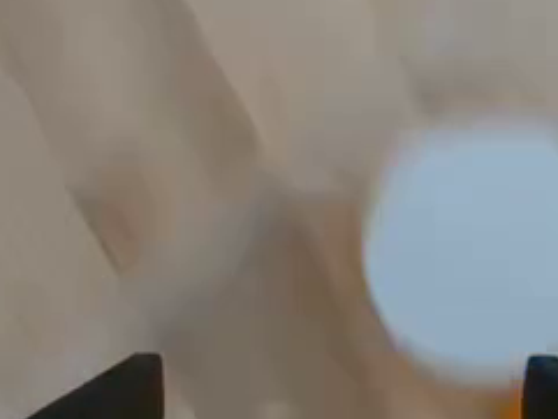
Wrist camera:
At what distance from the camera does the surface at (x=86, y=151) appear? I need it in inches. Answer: 7.9 in
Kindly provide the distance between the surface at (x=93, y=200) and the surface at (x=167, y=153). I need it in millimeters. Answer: 23 mm
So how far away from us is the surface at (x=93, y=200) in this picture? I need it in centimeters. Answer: 20.1 cm
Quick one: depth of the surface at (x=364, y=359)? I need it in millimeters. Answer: 200 mm
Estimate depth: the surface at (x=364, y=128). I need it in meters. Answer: 0.202 m
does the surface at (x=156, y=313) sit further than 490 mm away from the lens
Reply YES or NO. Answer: NO
